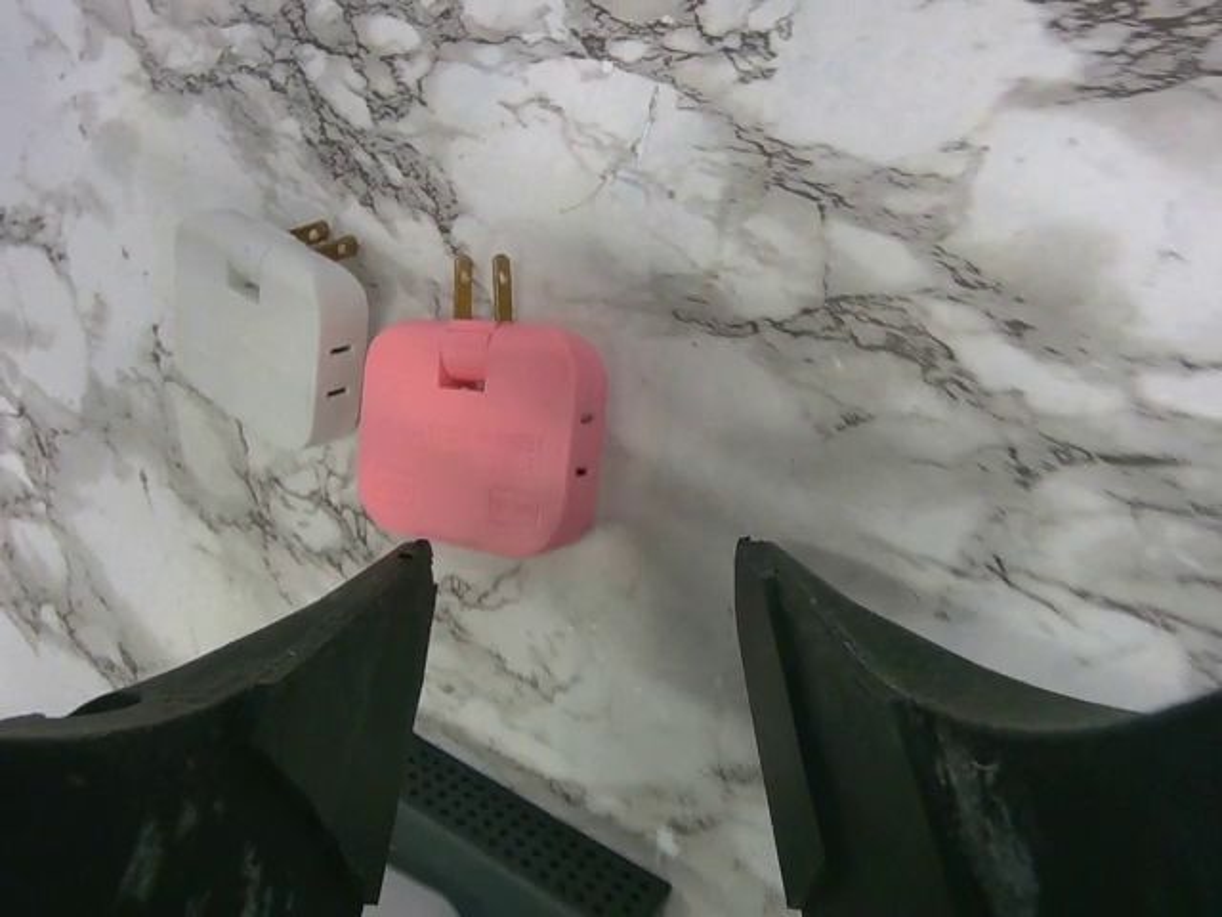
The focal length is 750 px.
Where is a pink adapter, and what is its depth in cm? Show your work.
Pixel: (482, 411)
Edge pixels: (469, 546), (500, 256)
Apparent span = √((500 - 469)² + (546 - 256)²) = 292 px
Actual span ≈ 7.2 cm
Depth = focal length × actual span / apparent span = 750 × 7.2 / 292 = 18.5 cm
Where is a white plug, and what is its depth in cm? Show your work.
Pixel: (270, 316)
Edge pixels: (268, 440), (273, 227)
Apparent span = √((273 - 268)² + (440 - 227)²) = 213 px
Actual span ≈ 5.9 cm
Depth = focal length × actual span / apparent span = 750 × 5.9 / 213 = 20.8 cm
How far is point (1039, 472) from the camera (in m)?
0.145
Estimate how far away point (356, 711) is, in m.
0.107
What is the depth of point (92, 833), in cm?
5.6
